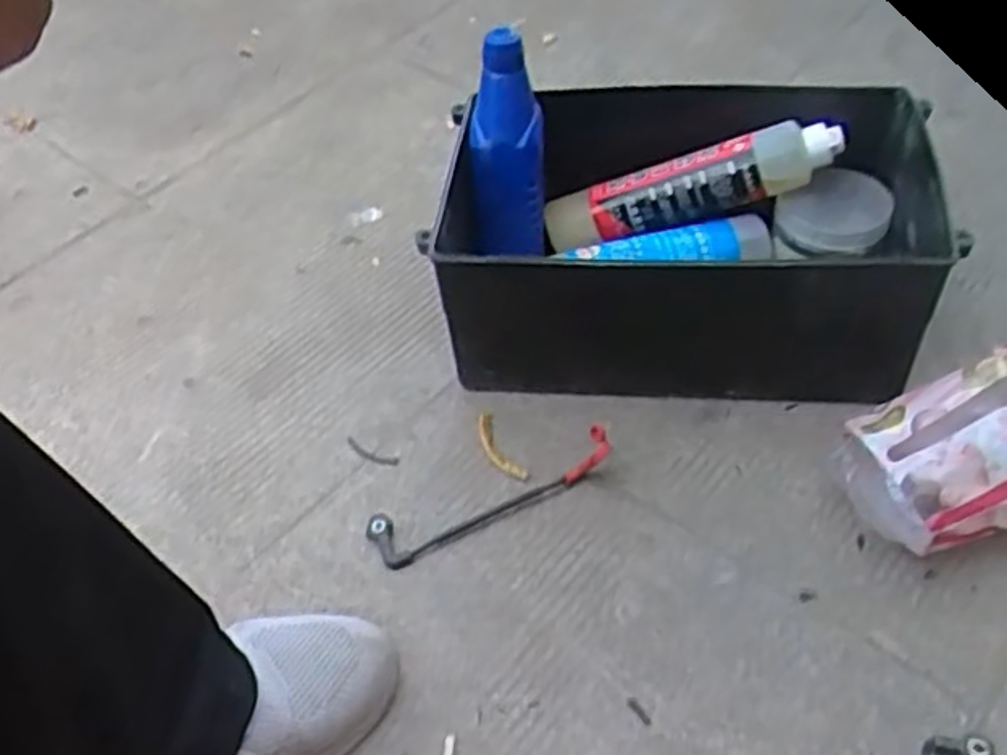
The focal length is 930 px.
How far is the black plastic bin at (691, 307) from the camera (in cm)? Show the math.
Endpoints: (414, 238), (972, 238)
Physical span ≈ 41.0 cm
Span in pixels = 972 − 414 = 558 px
Depth = focal length × physical span / span in pixels = 930 × 41.0 / 558 = 68.3 cm
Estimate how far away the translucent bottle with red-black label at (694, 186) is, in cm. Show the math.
Endpoints: (549, 237), (845, 136)
Physical span ≈ 24.2 cm
Span in pixels = √((845 − 549)² + (237 − 136)²) = 313 px
Depth = focal length × physical span / span in pixels = 930 × 24.2 / 313 = 71.9 cm
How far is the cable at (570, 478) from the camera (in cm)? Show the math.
Endpoints: (370, 543), (611, 444)
Physical span ≈ 17.1 cm
Span in pixels = √((611 − 370)² + (543 − 444)²) = 261 px
Depth = focal length × physical span / span in pixels = 930 × 17.1 / 261 = 60.9 cm
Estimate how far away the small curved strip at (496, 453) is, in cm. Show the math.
Endpoints: (481, 413), (524, 481)
Physical span ≈ 5.7 cm
Span in pixels = √((524 − 481)² + (481 − 413)²) = 80 px
Depth = focal length × physical span / span in pixels = 930 × 5.7 / 80 = 66.3 cm
